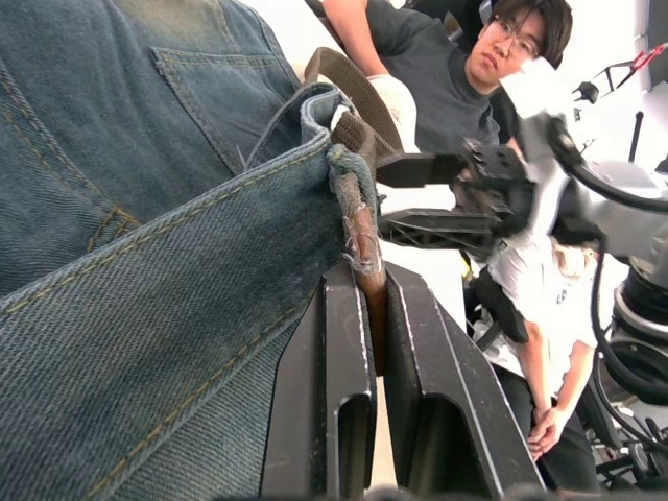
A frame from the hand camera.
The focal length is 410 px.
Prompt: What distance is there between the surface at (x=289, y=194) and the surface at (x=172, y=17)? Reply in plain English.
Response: approx 7.6 inches

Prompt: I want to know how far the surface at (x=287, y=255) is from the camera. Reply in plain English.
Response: Its depth is about 4.6 inches.

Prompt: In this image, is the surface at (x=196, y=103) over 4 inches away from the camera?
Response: yep

